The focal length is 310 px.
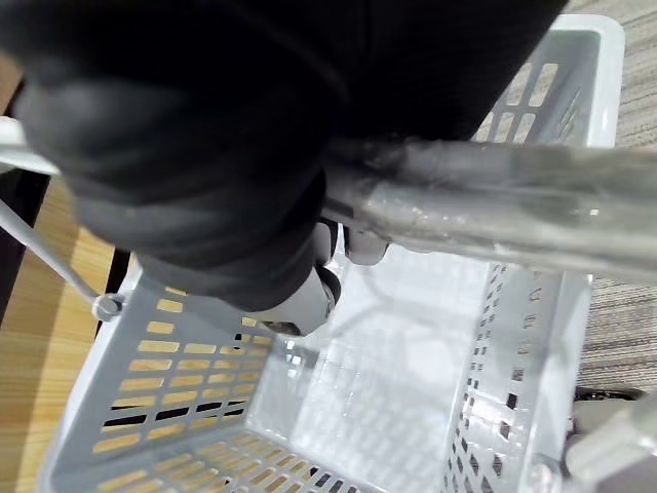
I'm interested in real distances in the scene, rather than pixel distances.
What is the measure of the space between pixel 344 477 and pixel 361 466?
0.020 metres

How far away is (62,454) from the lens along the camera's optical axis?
0.639 feet

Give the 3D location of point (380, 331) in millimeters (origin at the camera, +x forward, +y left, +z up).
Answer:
(336, -65, -79)

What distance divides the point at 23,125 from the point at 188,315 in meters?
0.234

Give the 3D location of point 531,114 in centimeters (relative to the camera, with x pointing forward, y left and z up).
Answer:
(23.0, -15.7, 10.7)

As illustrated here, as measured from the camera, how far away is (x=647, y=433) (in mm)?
82

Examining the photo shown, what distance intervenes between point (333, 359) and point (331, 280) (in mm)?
259

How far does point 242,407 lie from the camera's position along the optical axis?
0.350m

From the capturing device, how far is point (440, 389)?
1.001 ft

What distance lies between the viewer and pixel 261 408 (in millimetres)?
361

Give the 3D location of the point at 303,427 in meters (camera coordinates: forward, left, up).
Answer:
(0.340, 0.018, -0.185)

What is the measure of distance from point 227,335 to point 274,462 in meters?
0.131

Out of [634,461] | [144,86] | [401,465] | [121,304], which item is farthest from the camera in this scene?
[401,465]

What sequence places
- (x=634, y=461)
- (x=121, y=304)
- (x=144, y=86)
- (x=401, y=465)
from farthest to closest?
(x=401, y=465), (x=121, y=304), (x=634, y=461), (x=144, y=86)

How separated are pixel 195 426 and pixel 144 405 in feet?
0.223

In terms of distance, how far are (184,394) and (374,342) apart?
192mm

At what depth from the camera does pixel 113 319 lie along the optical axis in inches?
8.23

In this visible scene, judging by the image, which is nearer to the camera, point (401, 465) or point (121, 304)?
point (121, 304)

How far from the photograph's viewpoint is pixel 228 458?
11.13 inches

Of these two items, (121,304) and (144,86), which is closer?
(144,86)

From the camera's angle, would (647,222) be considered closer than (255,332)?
Yes

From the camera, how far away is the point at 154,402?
25.0cm

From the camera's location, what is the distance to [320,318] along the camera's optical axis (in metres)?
0.107
